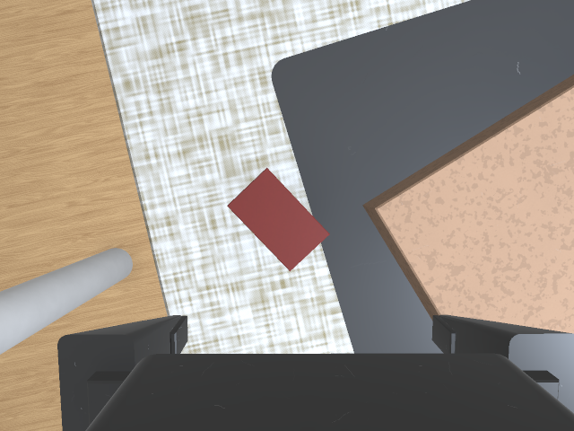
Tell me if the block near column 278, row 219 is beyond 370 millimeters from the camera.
no
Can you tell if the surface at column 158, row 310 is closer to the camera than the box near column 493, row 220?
no
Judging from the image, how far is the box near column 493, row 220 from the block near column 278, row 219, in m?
0.099
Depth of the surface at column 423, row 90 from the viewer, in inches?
8.4
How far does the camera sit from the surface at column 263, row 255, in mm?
220
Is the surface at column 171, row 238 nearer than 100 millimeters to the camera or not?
no
